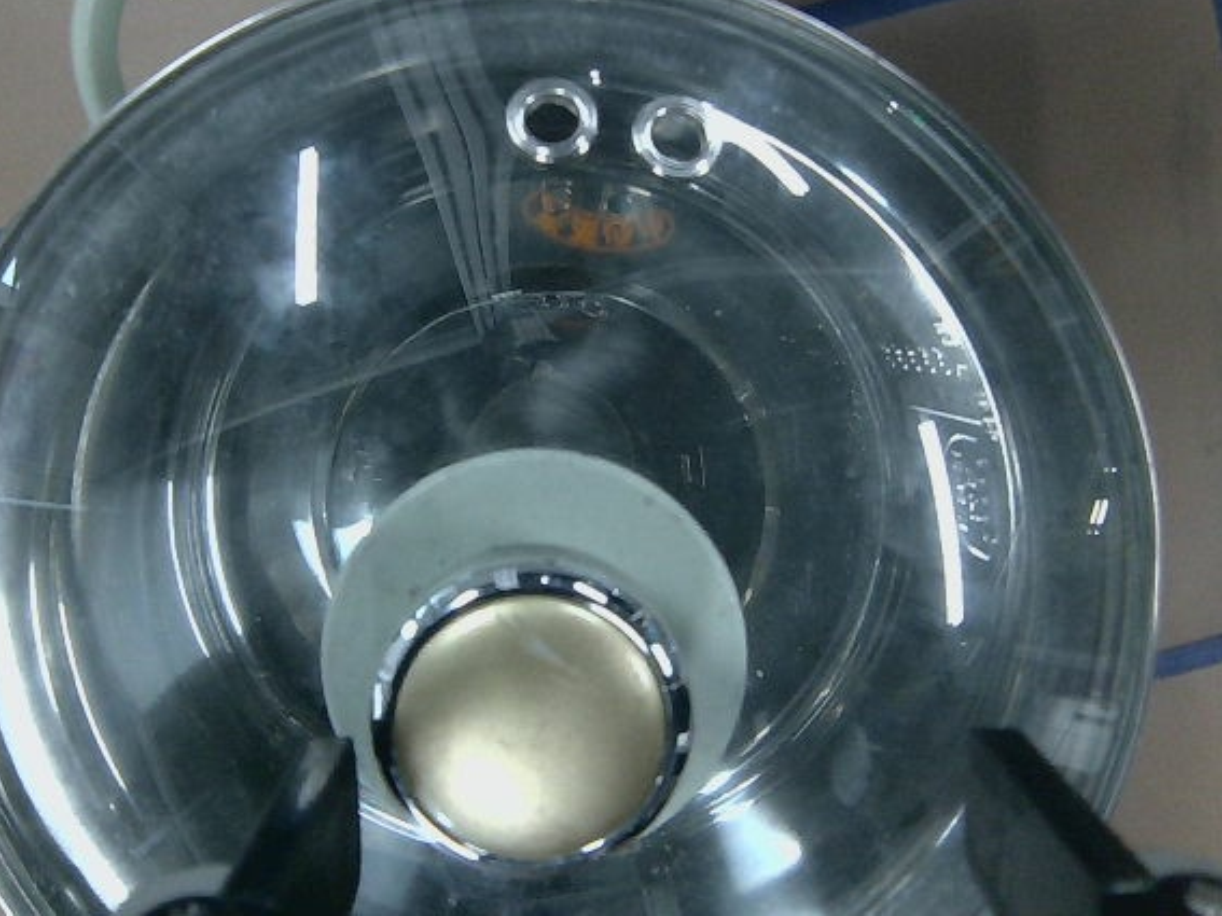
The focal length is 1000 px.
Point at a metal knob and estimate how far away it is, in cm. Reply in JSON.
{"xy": [535, 718], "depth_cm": 13.8}
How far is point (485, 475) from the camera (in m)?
0.155
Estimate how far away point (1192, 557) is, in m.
0.332
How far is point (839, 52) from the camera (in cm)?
17.9
